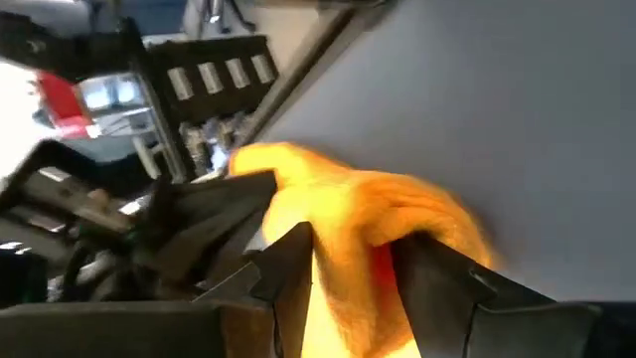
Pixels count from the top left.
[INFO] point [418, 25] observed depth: 0.092 meters.
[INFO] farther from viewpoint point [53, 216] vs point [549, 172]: Point [53, 216].
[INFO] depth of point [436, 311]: 0.073 meters.
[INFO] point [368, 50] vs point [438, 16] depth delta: 0.027 meters.
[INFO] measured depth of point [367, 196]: 0.093 meters.
